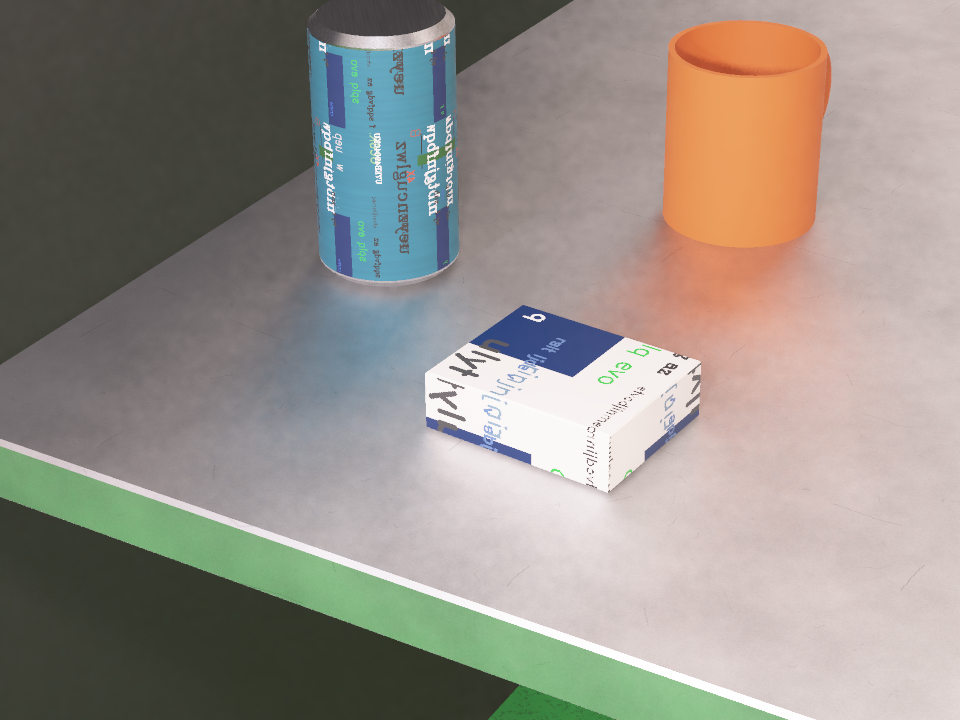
is point [907, 10] further away than 200 cm from cam -> no
Range to the box at [563, 396]? Use a full sentence. -> As far as I can tell, the box at [563, 396] is 82.7 cm from the camera.
Looking at this photo, is point [302, 625] farther from the camera than the can at [385, 138]? -> yes
From where this photo was taken, how far away is the mug at [744, 132]? Use a full sentence. -> From where the picture was taken, the mug at [744, 132] is about 96.9 cm away.
